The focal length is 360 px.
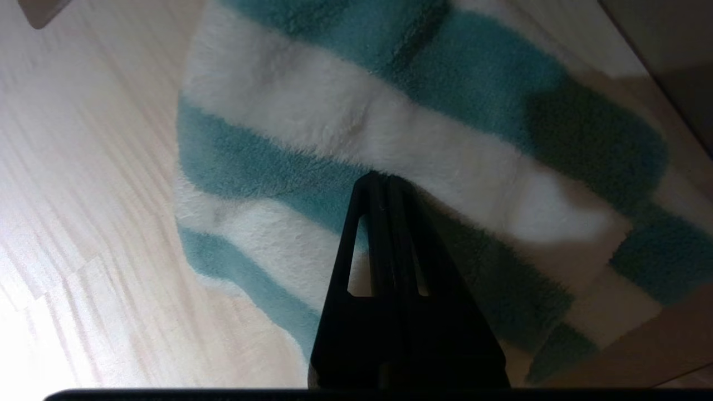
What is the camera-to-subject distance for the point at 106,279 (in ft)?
0.78

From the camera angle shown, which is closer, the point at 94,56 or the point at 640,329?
the point at 640,329

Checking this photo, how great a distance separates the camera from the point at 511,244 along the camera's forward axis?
12.0 centimetres

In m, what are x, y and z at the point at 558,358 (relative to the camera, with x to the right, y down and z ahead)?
(0.078, 0.060, 0.137)

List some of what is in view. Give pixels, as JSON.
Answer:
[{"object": "cloth", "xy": [334, 122]}]

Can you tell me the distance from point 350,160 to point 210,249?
2.69 inches

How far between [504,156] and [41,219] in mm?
302

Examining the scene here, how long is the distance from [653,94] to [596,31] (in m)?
0.04

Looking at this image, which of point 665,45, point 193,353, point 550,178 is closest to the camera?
point 550,178

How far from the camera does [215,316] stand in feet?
0.71

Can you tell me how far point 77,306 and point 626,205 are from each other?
0.31m

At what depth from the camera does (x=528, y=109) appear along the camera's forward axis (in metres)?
0.11

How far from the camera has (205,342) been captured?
21.9 centimetres

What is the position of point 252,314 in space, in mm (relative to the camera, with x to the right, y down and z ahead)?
(-62, 66, 211)

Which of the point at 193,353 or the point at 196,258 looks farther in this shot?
the point at 193,353

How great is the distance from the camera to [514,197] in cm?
11.7

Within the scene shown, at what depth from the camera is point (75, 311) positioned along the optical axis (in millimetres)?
244

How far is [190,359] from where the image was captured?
222 millimetres
